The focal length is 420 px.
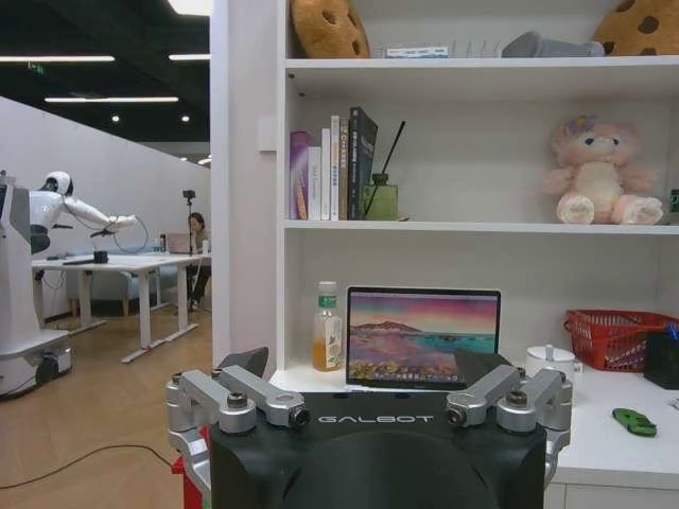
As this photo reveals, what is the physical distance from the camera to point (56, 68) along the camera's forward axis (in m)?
5.09

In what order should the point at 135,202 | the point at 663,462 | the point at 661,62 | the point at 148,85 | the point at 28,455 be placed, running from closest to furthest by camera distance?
the point at 663,462 < the point at 661,62 < the point at 28,455 < the point at 135,202 < the point at 148,85

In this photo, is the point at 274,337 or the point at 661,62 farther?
the point at 274,337

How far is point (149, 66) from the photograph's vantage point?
4.77m

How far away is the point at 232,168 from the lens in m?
1.15

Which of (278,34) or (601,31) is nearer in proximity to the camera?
(278,34)

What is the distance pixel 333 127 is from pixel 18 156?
375.9 centimetres

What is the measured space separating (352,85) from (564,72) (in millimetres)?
460

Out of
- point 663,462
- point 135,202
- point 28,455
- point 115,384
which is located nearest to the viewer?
point 663,462

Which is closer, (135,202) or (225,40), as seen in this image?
(225,40)

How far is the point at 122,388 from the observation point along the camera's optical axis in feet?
8.50

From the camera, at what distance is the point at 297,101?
1028 millimetres

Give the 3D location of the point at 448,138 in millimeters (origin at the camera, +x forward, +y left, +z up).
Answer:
(1106, -286, 324)

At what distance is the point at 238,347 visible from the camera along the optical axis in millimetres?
1175

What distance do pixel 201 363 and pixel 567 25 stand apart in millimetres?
2865

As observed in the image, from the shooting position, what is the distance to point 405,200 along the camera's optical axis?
1130mm

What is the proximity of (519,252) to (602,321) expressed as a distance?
28.8cm

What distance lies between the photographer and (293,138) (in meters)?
0.96

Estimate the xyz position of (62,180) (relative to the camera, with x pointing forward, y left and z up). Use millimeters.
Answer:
(2841, 1913, 546)

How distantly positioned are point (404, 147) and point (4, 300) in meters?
2.45

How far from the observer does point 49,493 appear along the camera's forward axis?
63.92 inches

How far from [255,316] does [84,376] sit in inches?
87.04

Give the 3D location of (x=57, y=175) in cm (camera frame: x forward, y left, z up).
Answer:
(286.2, 195.7, 58.6)
